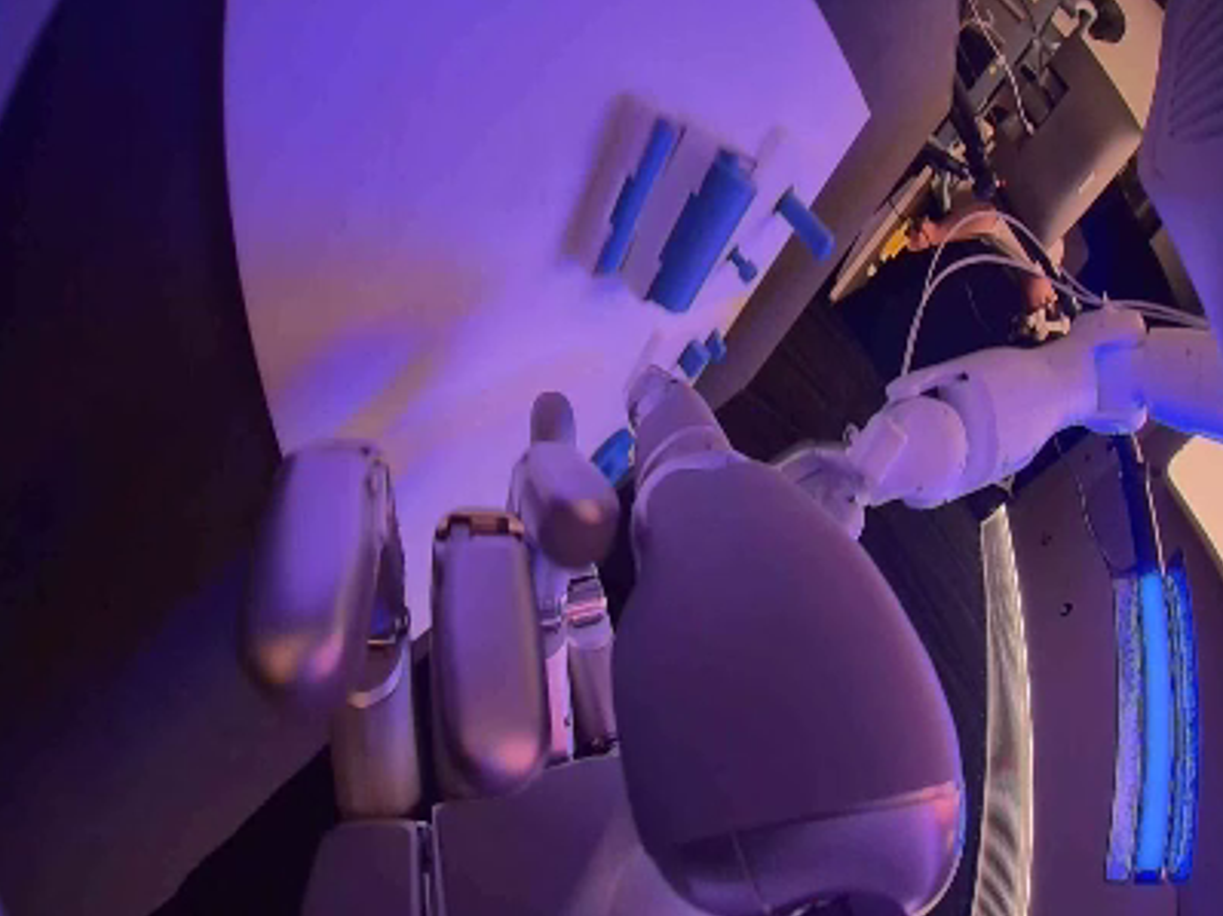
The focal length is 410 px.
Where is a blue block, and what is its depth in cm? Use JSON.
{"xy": [727, 191], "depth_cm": 13.7}
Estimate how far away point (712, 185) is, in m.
0.14
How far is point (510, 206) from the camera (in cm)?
10.9
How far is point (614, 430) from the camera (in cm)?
35.0
